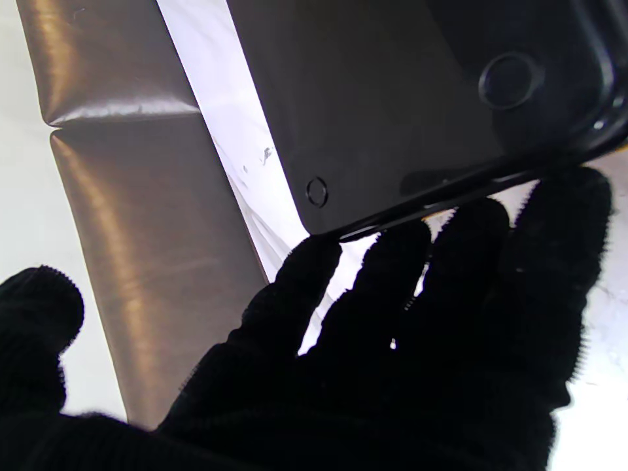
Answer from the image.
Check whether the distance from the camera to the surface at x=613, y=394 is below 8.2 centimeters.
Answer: No
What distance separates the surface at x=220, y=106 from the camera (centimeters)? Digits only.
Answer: 41.0
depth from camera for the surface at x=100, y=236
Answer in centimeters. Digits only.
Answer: 34.9
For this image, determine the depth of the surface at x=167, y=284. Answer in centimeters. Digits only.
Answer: 37.1
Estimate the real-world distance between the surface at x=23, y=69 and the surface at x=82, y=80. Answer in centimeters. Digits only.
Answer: 6.0
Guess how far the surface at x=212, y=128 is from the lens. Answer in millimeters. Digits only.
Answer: 445
